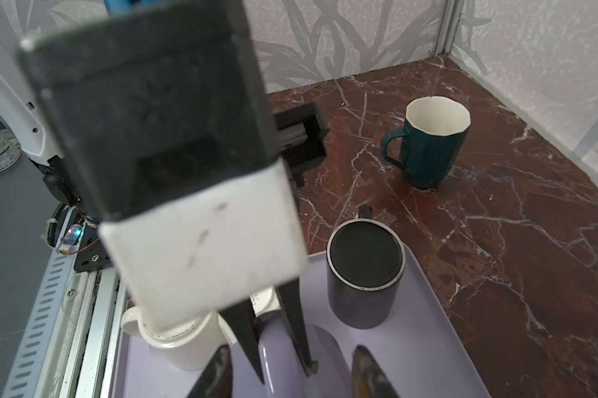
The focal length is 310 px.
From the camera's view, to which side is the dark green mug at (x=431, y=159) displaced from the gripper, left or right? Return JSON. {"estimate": "right"}
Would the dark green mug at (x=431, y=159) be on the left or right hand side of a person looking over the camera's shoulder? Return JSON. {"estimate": "right"}
